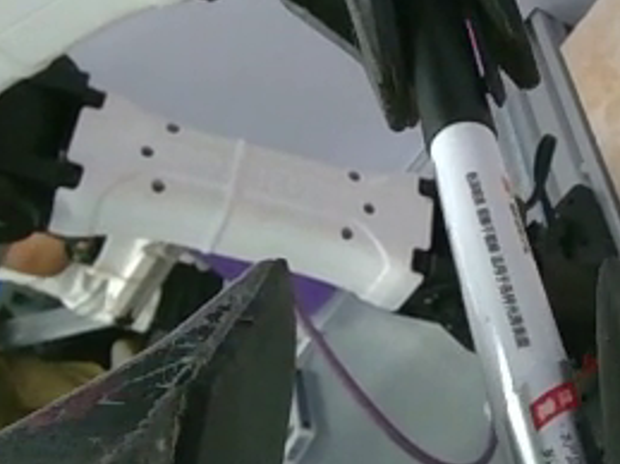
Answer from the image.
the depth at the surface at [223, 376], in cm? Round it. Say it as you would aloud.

ten centimetres

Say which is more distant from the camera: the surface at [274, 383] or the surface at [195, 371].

the surface at [274, 383]

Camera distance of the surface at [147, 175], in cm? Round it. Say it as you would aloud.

fifty-four centimetres

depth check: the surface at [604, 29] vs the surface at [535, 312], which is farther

the surface at [604, 29]

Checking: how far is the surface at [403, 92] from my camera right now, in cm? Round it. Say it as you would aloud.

seventeen centimetres

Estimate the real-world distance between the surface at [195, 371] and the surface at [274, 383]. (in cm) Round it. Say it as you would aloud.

three centimetres

